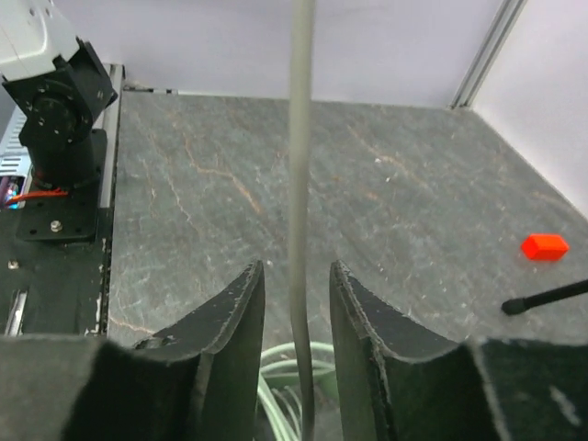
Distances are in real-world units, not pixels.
Straight-line distance, the spot at pixel (65, 37) to the spot at pixel (541, 142): 77.0 centimeters.
Straight-line distance, the spot at pixel (400, 277) to the spot at pixel (37, 306): 36.7 centimeters.
Straight-line distance, the spot at pixel (219, 83) to the spot at pixel (205, 378): 77.0 centimeters.
The distance between the lens and the spot at pixel (541, 142) is 73.4 centimeters.
Along the camera's viewing axis, the spot at pixel (37, 306) is 34.9 centimeters out.
In camera coordinates, the spot at pixel (400, 277) has a depth of 46.1 centimeters.
